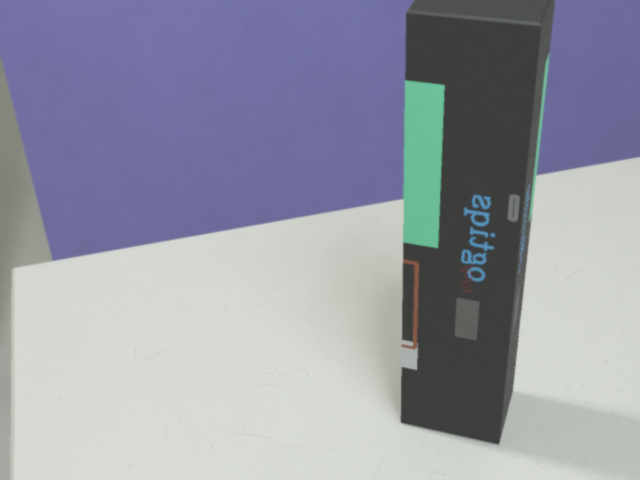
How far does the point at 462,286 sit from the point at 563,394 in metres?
0.10

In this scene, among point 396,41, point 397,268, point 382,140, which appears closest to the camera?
point 397,268

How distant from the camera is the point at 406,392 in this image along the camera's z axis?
0.41m

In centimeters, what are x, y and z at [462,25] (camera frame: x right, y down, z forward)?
(4.5, -6.8, 30.7)

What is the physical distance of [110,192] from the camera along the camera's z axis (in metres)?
0.85

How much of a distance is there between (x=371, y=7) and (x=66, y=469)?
51.6 cm

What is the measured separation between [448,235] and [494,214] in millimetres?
20

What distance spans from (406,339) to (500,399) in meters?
0.05

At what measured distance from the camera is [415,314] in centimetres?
38.3

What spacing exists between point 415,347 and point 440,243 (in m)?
0.06

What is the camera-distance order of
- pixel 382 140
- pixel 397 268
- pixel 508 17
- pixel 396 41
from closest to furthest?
pixel 508 17 < pixel 397 268 < pixel 396 41 < pixel 382 140

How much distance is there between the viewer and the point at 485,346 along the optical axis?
15.00 inches

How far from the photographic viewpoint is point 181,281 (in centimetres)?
51.0

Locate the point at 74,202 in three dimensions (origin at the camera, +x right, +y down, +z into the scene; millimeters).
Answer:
(-214, -33, 844)

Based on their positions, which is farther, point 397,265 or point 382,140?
point 382,140

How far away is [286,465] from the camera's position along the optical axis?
1.333ft

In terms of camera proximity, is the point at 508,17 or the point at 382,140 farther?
the point at 382,140

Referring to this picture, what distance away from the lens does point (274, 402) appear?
1.431 feet

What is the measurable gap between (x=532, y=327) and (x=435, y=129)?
0.563 feet

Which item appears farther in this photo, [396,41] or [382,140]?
[382,140]

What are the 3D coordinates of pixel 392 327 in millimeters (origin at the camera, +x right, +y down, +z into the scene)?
(35, 43, 474)

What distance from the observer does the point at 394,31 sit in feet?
2.71

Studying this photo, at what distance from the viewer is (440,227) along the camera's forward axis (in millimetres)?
355
